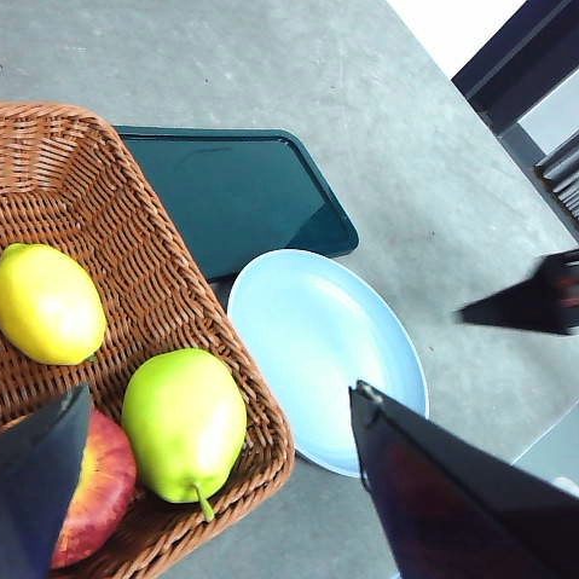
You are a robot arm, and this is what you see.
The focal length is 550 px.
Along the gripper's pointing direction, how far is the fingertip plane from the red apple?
9.5 centimetres
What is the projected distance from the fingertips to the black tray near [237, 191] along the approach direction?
41.2 centimetres
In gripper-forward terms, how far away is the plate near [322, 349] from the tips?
31.6 centimetres
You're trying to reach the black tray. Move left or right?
right
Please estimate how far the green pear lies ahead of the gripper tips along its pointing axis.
12.6 centimetres
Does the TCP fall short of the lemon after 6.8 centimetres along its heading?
yes
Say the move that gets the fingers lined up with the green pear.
2.0 centimetres to the left, 9.0 centimetres down
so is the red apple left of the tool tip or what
yes
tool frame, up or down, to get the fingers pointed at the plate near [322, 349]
down
